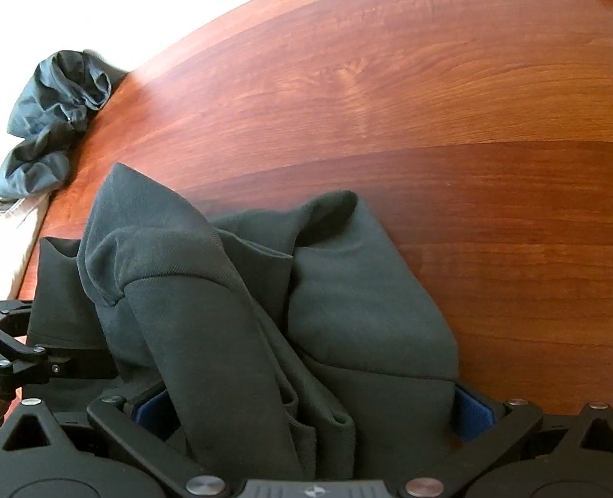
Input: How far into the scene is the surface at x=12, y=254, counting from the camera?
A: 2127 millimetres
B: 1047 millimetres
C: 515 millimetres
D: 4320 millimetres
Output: C
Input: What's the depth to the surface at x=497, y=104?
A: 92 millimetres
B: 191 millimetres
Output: B
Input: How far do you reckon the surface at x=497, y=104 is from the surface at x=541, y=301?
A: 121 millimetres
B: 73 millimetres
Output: A
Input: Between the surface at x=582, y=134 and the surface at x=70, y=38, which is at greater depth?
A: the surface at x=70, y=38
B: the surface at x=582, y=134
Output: A
